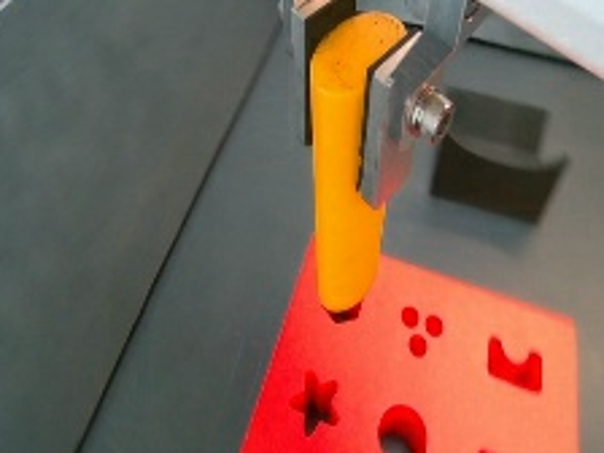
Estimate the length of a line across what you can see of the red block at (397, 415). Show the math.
True size ≈ 23.6 cm
Opposite edges: (254, 415), (575, 415)
Apparent size = 575 − 254 = 321 px
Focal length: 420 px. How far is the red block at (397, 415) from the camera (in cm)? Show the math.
Depth = focal length × true size ÷ apparent size = 420 × 23.6 ÷ 321 = 30.9 cm
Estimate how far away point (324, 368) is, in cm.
32.7
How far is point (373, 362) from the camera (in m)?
0.33
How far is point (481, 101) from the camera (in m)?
0.49
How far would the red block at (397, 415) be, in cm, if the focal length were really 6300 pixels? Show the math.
Depth = focal length × true size ÷ apparent size = 6300 × 23.6 ÷ 321 = 463.2 cm
